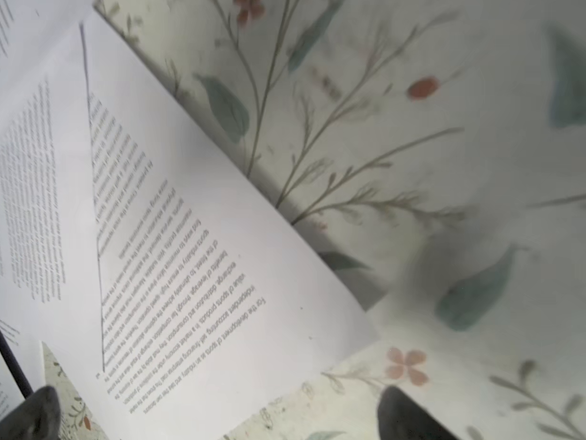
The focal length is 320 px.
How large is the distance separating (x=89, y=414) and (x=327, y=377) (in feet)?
0.622

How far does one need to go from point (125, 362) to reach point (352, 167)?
0.173 m

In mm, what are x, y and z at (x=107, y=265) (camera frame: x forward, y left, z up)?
(173, 112, -26)

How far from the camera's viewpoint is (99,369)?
19.4 centimetres

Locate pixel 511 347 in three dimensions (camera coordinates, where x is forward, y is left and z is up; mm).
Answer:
(120, -66, -38)

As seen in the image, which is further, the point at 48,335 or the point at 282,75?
the point at 48,335

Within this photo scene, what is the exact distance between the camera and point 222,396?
6.40 inches

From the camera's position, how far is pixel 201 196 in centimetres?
14.4

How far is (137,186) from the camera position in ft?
0.509

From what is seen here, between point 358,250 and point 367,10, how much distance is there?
2.97 inches

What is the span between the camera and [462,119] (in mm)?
111

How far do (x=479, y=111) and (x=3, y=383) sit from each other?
0.381m

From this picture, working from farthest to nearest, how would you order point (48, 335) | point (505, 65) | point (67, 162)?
point (48, 335)
point (67, 162)
point (505, 65)

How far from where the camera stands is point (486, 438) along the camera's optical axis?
5.00 inches

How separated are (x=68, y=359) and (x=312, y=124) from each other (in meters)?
0.228

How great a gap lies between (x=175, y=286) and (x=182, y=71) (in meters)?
0.098

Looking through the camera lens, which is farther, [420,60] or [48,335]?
[48,335]

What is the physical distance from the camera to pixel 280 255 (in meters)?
0.137

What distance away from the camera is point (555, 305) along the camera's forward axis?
0.374ft

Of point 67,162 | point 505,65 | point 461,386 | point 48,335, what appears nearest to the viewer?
point 505,65

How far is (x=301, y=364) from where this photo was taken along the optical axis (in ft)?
0.472

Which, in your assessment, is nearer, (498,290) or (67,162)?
(498,290)

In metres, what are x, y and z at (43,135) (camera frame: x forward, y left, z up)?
(0.170, 0.155, 0.050)
